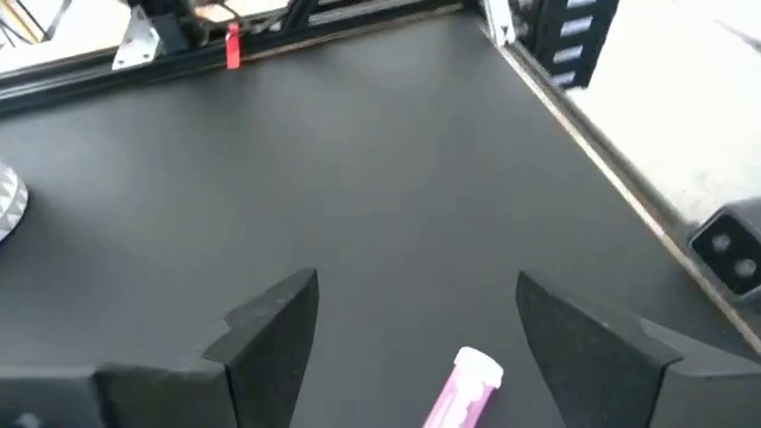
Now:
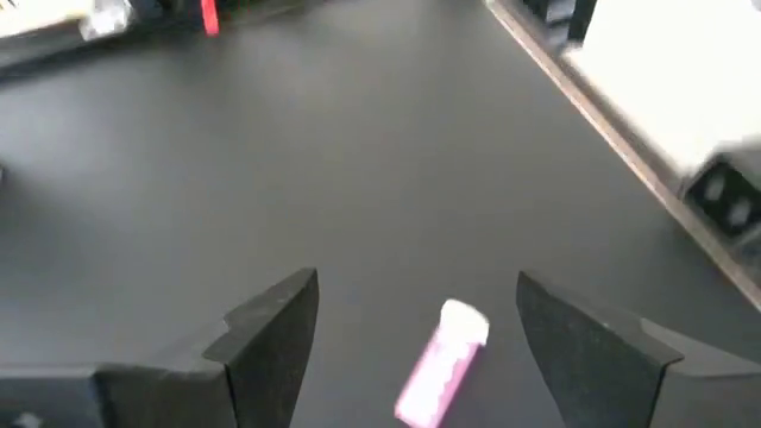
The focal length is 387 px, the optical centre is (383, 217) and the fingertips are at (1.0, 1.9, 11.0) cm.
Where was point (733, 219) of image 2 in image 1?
[739, 274]
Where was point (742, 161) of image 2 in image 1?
[746, 217]
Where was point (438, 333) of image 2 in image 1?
[454, 377]
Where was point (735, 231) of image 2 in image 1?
[740, 287]
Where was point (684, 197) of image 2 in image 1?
[690, 246]
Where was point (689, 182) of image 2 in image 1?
[695, 232]
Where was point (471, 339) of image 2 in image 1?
[485, 380]
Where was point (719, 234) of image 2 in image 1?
[725, 287]
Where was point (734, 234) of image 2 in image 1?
[739, 291]
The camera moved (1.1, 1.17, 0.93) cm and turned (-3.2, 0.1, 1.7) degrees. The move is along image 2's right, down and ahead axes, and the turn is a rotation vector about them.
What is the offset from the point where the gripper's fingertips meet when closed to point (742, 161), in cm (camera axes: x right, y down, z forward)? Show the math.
In image 1: (746, 217)
Lens distortion: small
With the camera's turn undone = (746, 217) rotated by (3.2, -0.1, -1.7) degrees = (745, 185)
Disparity in y = 185 - 161 = 24 px
Pixels from centre = 185 - 217 = -32 px
Depth = (focal length * move down - pixels from centre * move ahead) / disparity = (387 * 1.17 - (-32) * 0.93) / 24 = (452.79 - (-29.76)) / 24 = 482.55 / 24 = 20.1 cm
Right of the camera ~ 18.9 cm
Down from the camera ~ -3.0 cm
Offset = (right, down, depth) - fingertips = (18.9, -3.0, 20.1) - (1.0, 1.9, 11.0) = (17.9, -4.9, 9.1) cm
Would the fingertips close on that exact spot? no
